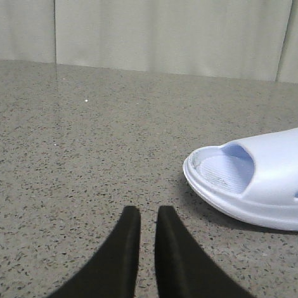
Query: The slipper seen at (276, 181) within 8 inches of the fingers' ends? Reply YES or NO.
Result: YES
